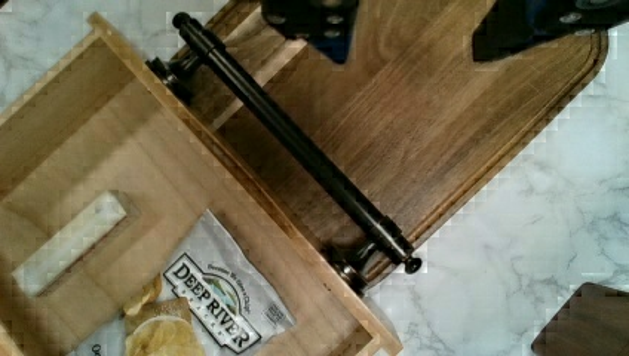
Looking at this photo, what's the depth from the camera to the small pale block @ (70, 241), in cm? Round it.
41
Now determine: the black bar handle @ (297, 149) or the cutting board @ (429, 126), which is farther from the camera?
cutting board
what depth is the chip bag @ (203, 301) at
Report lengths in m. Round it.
0.40
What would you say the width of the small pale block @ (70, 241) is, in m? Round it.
0.03
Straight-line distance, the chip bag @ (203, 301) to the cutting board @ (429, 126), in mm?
268
